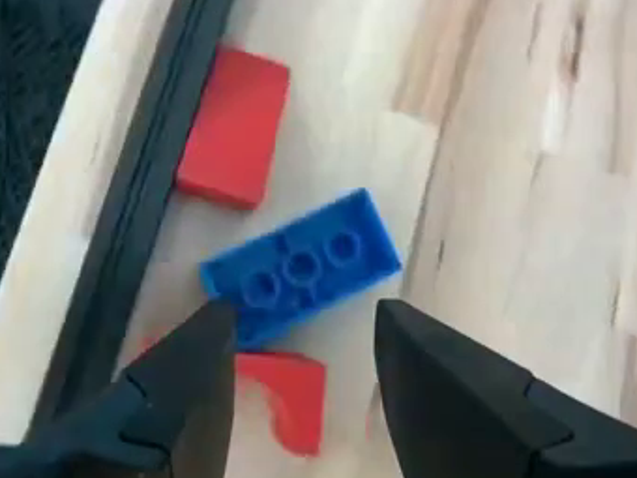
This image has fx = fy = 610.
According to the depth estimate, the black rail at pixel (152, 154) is 0.203 meters from the camera.
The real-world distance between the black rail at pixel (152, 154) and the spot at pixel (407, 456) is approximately 0.145 meters.
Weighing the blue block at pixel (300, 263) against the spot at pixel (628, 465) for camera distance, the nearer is the spot at pixel (628, 465).
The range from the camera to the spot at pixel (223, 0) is 0.216 meters.
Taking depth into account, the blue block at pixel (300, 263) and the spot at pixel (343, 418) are 0.063 meters apart.
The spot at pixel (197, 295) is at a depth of 0.217 meters.
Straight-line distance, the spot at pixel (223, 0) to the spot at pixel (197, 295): 0.108 meters.
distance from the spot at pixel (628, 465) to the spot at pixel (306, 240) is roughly 0.167 meters
